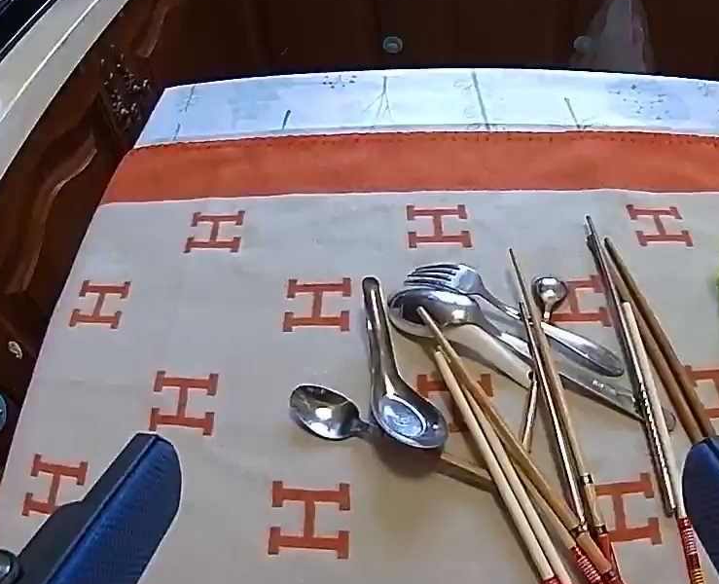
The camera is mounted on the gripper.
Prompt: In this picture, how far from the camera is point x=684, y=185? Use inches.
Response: roughly 17.3 in

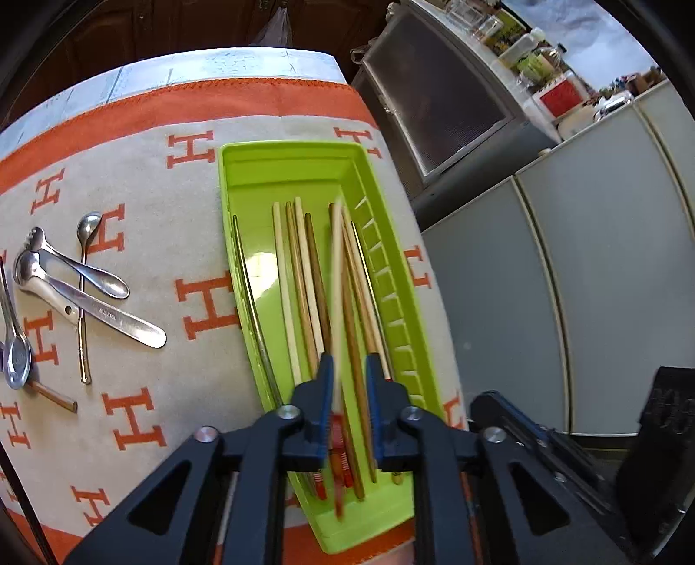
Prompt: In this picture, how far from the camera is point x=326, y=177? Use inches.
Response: roughly 8.6 in

